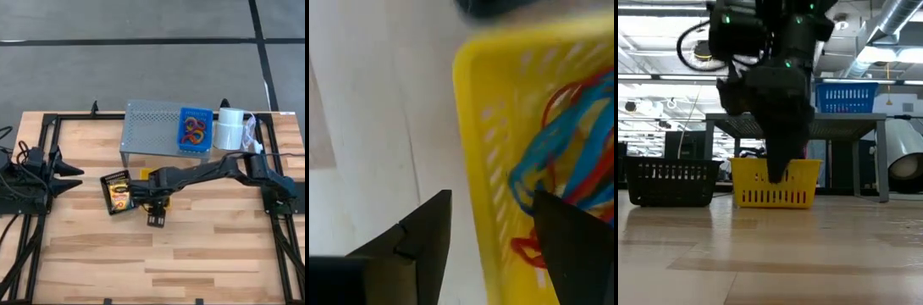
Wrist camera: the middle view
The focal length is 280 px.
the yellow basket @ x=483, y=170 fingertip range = 3.3 centimetres
